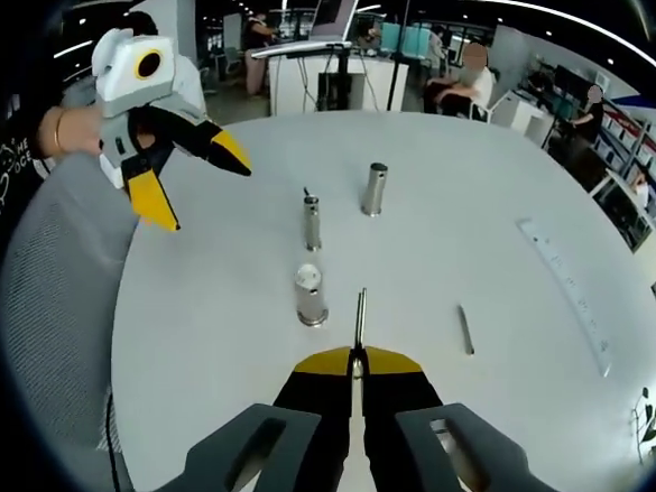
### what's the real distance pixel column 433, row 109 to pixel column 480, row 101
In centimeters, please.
51.3 centimeters

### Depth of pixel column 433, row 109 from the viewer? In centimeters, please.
195.5 centimeters

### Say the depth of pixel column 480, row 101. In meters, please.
1.626 meters

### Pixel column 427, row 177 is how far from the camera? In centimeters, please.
34.8 centimeters

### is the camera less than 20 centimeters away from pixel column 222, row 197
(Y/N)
N

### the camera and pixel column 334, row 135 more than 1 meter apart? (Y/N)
N

